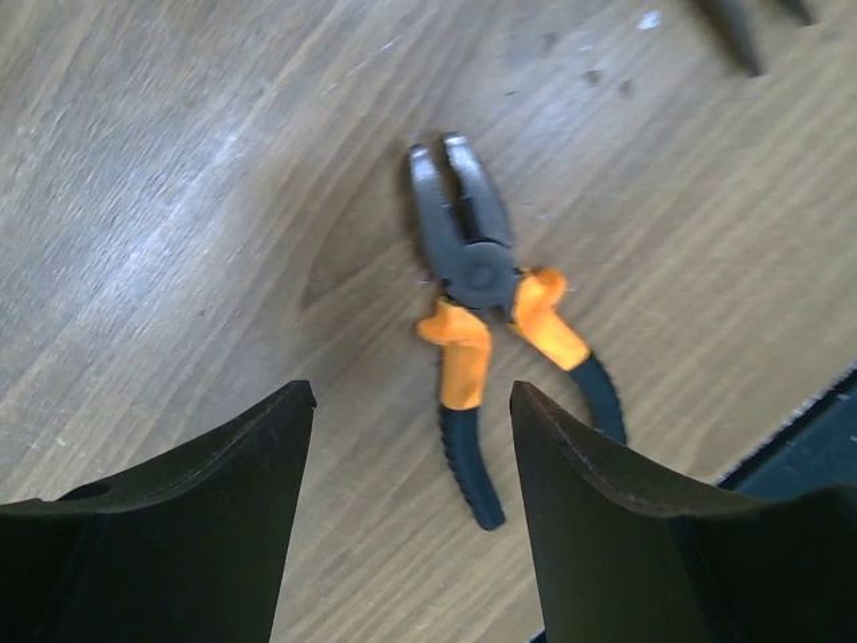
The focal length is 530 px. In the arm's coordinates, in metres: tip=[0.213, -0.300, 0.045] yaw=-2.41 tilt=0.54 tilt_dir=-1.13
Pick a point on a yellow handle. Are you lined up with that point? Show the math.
Yellow handle: at (453, 327)
Where the gripper would land: (398, 355)
Offset right in the image ≈ 0.015 m
Offset up in the image ≈ 0.014 m
Image right, in the arm's axes = (cos(yaw), sin(yaw)) = (cos(-2.41), sin(-2.41)) = (-0.744, -0.668)
Image up, in the arm's axes = (-sin(yaw), cos(yaw)) = (0.668, -0.744)
Move = offset right × image right + offset up × image up = 0.015 × (-0.744, -0.668) + 0.014 × (0.668, -0.744) = (-0.002, -0.020) m
New position = tip + move = (0.213, -0.300) + (-0.002, -0.020) = (0.211, -0.320) m
Length of the move = √((-0.002)² + (-0.020)²) = 0.02010 m
Lined up (within 0.02 m)? 0.02010 ≥ 0.02, so no
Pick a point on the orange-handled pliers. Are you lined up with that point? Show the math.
Orange-handled pliers: at (469, 241)
Where the gripper would land: (398, 355)
Offset right in the image ≈ 0.021 m
Offset up in the image ≈ 0.039 m
Image right, in the arm's axes = (cos(yaw), sin(yaw)) = (cos(-2.41), sin(-2.41)) = (-0.744, -0.668)
Image up, in the arm's axes = (-sin(yaw), cos(yaw)) = (0.668, -0.744)
Move = offset right × image right + offset up × image up = 0.021 × (-0.744, -0.668) + 0.039 × (0.668, -0.744) = (0.010, -0.043) m
New position = tip + move = (0.213, -0.300) + (0.010, -0.043) = (0.223, -0.343) m
Length of the move = √(0.010² + (-0.043)²) = 0.044 m
Lined up (within 0.02 m)? 0.044 ≥ 0.02, so no
